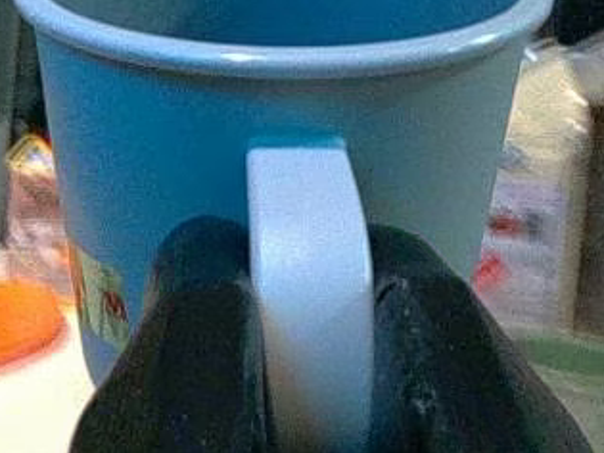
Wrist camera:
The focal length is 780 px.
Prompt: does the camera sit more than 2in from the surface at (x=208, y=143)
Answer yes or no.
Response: yes

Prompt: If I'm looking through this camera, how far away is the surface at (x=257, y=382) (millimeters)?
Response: 63mm

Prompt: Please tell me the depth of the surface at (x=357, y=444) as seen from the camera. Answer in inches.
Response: 3.0in

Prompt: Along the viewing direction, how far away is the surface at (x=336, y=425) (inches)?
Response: 3.0in

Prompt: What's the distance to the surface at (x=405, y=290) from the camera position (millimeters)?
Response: 74mm

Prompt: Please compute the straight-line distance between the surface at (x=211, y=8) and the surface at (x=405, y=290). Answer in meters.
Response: 0.104m

